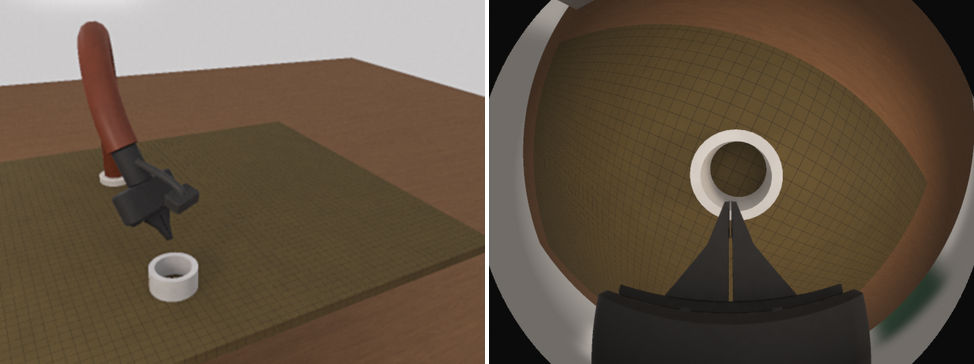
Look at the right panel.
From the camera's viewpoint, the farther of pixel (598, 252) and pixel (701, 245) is pixel (598, 252).
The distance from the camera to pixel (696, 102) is 19.5 centimetres.
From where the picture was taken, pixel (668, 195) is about 23.2 centimetres away.
